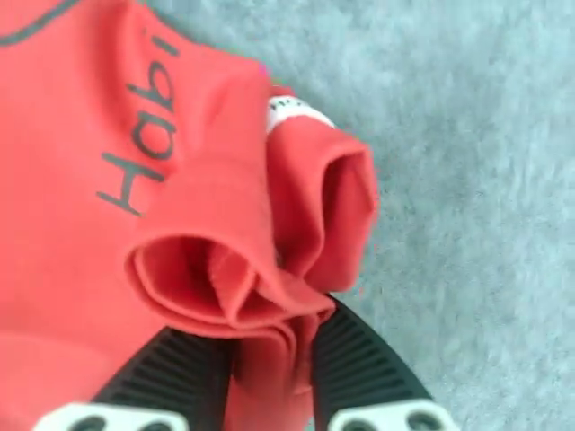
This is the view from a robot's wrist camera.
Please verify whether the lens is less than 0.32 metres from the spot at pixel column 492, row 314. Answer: yes
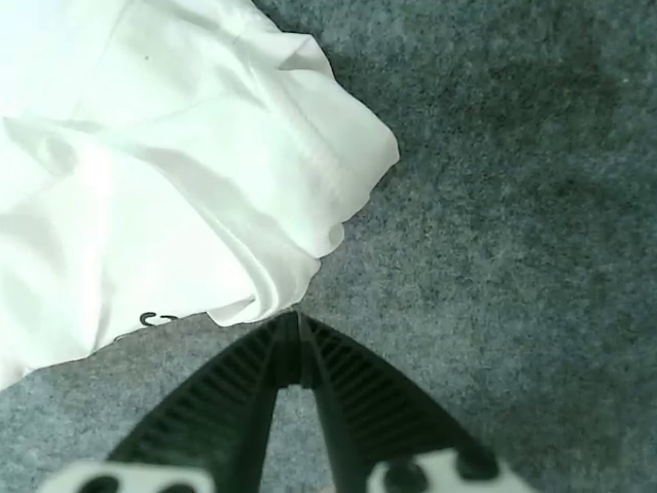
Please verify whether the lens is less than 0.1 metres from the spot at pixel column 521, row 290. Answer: no
